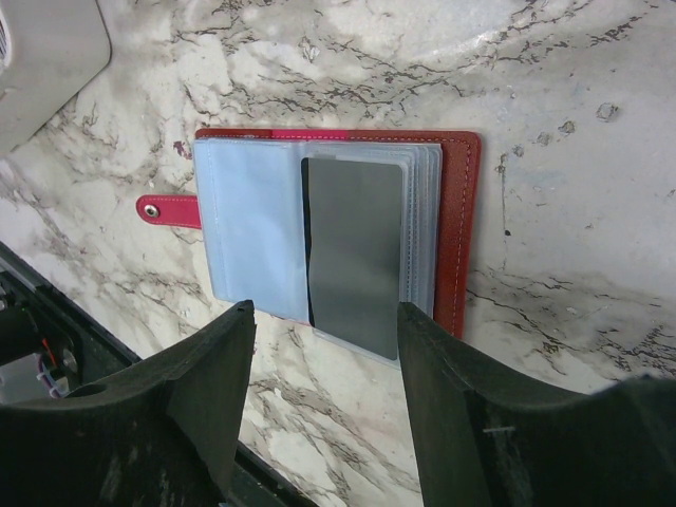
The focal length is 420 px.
What length does the dark grey card have? Reply in plain English. Answer: I'd put the dark grey card at 3.3in.
Depth estimate for the dark grey card, please. Reply in plain English. Answer: About 6.8in from the camera.
